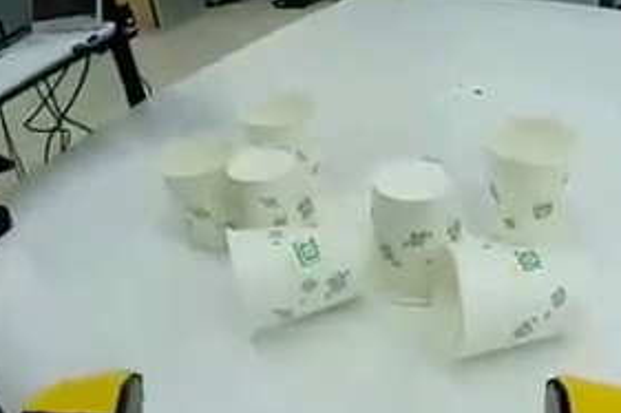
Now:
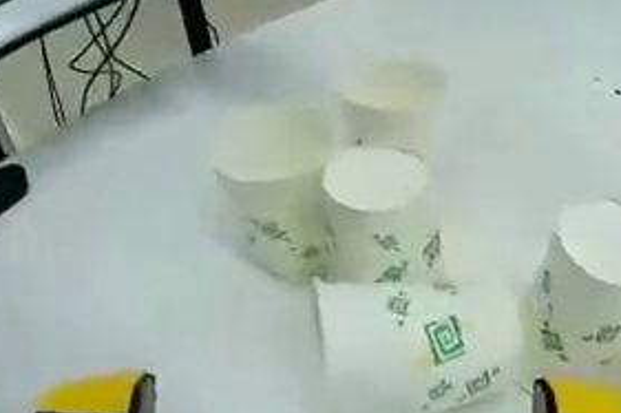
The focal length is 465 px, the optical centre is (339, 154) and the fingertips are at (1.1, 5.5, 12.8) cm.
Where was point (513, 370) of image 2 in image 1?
[364, 275]
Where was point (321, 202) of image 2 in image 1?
[230, 187]
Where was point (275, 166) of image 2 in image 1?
[198, 167]
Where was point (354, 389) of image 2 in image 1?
[254, 292]
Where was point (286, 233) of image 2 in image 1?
[210, 213]
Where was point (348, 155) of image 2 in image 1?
[243, 153]
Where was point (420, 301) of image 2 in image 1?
[290, 232]
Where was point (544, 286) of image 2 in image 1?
[372, 215]
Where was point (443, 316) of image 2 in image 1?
[304, 239]
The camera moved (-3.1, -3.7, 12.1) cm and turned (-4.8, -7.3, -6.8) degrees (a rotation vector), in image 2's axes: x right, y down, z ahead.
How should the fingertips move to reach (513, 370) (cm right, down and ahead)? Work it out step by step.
In image 1: (364, 275)
Lens distortion: too large to triangulate
Depth by eye ≈ 18.0 cm
Right of the camera ≈ 7.7 cm
Down from the camera ≈ 9.5 cm
From the fingertips = (right, down, depth) - fingertips = (7.7, 9.5, 18.0) - (1.1, 5.5, 12.8) = (6.6, 4.0, 5.2) cm
Between the fingers? no
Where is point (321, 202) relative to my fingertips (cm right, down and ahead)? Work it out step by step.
In image 1: (230, 187)
Lens distortion: small
Without the rotation = (230, 187) rotated by (4.8, 7.3, 6.8) degrees = (290, 138)
Parallax in y = 138 - 202 = -64 px
Pixels from centre = 138 - 154 = -16 px
Depth = (focal length * move down - pixels from centre * move ahead) / parallax = (465 * (-3.7) - (-16) * 12.1) / (-64) = (-1720.5 - (-193.6)) / (-64) = -1526.9 / (-64) = 23.9 cm
Right of the camera = (x - centre x) * depth / focal length = (321 - 339) * 23.9 / 465 = -0.9 cm
Down from the camera = (y - centre y) * depth / focal length = (202 - 154) * 23.9 / 465 = 2.5 cm
From the fingertips = (right, down, depth) - fingertips = (-0.9, 2.5, 23.9) - (1.1, 5.5, 12.8) = (-2.0, -3.0, 11.1) cm
Between the fingers? no
